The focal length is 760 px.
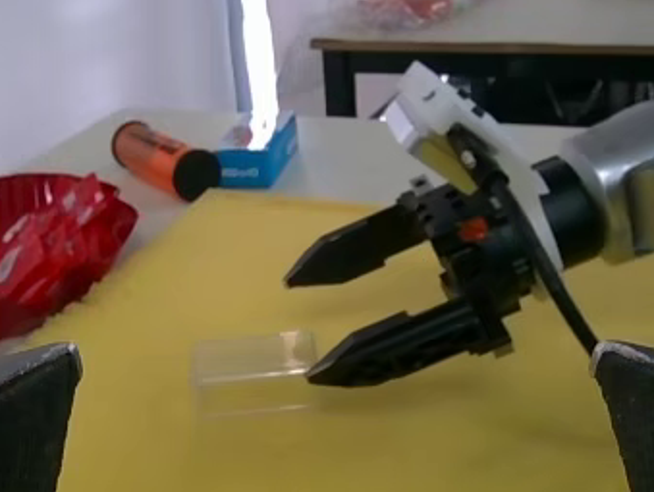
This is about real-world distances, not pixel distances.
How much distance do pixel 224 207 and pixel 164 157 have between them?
3.61 inches

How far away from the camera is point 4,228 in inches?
23.84

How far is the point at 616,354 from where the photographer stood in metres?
0.103

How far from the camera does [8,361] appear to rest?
0.289ft

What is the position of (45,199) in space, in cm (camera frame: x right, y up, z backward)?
(-22.9, 3.8, -62.0)

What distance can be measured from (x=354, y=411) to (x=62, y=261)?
23.7 centimetres

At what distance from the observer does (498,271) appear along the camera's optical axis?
33.0 centimetres

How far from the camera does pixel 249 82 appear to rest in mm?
1365

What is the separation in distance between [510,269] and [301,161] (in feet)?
1.416

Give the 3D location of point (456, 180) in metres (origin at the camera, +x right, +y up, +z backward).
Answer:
(0.055, 0.028, -0.339)

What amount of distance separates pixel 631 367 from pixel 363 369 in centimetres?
26.0

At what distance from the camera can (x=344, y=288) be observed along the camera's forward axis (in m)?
0.482

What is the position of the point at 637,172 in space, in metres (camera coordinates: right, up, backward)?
(0.133, 0.031, -0.344)

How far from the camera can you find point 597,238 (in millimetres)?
356

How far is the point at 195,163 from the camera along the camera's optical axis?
665 millimetres

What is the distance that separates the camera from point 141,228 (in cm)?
61.5
